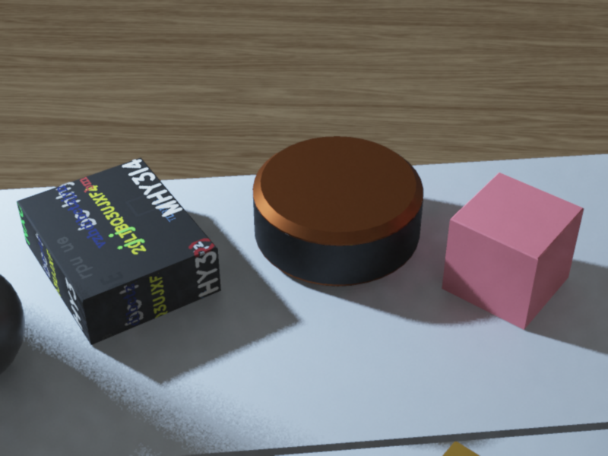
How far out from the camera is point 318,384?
0.453m

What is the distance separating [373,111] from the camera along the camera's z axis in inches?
106.16

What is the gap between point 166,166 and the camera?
2514 mm

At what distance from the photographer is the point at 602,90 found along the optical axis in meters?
2.772

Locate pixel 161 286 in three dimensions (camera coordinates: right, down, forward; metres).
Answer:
(-0.066, 0.027, 0.473)

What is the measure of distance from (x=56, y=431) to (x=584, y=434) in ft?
1.372

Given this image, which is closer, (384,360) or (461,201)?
(384,360)

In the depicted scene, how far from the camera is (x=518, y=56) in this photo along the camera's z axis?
2.905 m

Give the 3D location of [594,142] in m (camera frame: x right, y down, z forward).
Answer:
(0.735, -0.216, 2.588)

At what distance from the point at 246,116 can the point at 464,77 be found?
62.2 centimetres

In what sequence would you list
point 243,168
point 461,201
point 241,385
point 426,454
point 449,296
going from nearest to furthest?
point 241,385 → point 449,296 → point 461,201 → point 426,454 → point 243,168

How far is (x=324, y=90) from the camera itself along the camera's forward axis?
2775 mm

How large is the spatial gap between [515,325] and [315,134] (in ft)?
7.082

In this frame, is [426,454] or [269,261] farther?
[426,454]

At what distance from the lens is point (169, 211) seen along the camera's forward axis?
0.498m

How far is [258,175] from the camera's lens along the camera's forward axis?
1.685ft

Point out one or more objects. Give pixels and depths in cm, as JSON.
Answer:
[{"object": "can", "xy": [337, 210], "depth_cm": 48.9}]

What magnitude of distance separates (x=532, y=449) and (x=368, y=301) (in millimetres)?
276
